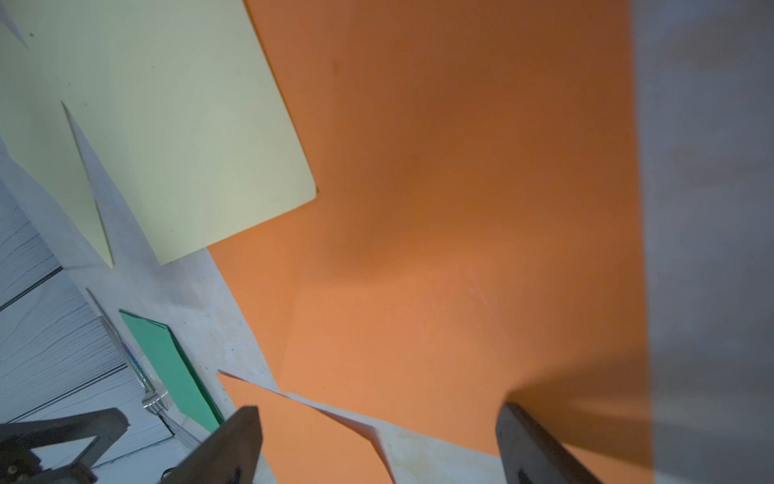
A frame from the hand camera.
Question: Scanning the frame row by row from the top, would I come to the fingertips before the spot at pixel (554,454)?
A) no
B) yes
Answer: B

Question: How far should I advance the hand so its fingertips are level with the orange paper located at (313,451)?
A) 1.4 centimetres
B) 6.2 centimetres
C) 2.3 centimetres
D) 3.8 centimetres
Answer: B

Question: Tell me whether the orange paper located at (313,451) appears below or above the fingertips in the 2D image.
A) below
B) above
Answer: A

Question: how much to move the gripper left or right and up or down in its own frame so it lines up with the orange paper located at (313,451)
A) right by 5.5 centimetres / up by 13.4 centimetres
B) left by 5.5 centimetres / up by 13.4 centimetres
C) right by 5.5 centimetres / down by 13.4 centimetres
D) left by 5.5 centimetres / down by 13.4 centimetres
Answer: D

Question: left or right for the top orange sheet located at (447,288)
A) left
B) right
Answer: B

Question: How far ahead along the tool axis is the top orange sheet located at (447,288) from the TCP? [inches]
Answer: 0.4 inches

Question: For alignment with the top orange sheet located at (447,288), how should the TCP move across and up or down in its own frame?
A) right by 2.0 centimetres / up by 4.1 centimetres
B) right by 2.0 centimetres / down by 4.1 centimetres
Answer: A

